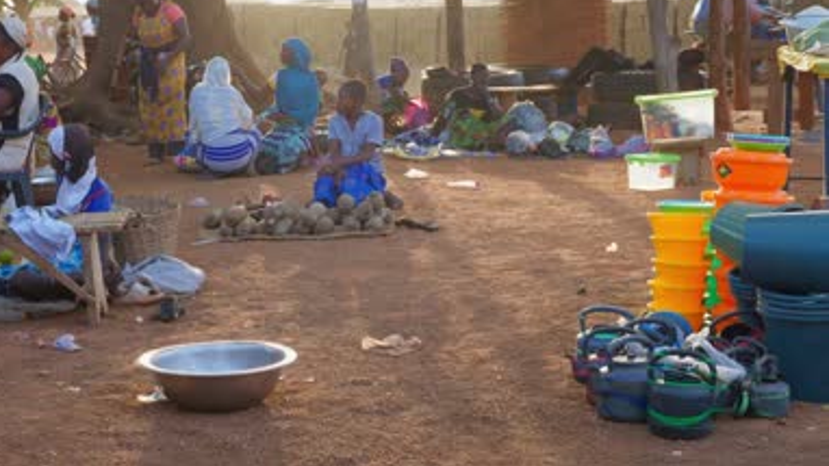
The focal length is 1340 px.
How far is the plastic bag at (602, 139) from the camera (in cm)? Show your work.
Opposite edges: (600, 125), (600, 157)
Actual size ≈ 31.4 cm
Size in the image = 157 - 125 = 32 px
Distance from the camera = focal length · actual size / size in the image = 1340 · 31.4 / 32 = 1314.9 cm
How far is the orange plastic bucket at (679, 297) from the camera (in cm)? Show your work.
Opposite edges: (650, 296), (703, 300)
Actual size ≈ 21.3 cm
Size in the image = √((703 - 650)² + (300 - 296)²) = 53 px
Distance from the camera = focal length · actual size / size in the image = 1340 · 21.3 / 53 = 538.5 cm
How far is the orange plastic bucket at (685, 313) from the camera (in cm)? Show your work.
Opposite edges: (648, 311), (704, 317)
Actual size ≈ 22.8 cm
Size in the image = √((704 - 648)² + (317 - 311)²) = 56 px
Distance from the camera = focal length · actual size / size in the image = 1340 · 22.8 / 56 = 545.6 cm
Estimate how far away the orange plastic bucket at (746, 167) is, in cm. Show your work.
Opposite edges: (711, 167), (789, 172)
Actual size ≈ 32.2 cm
Size in the image = √((789 - 711)² + (172 - 167)²) = 78 px
Distance from the camera = focal length · actual size / size in the image = 1340 · 32.2 / 78 = 553.2 cm
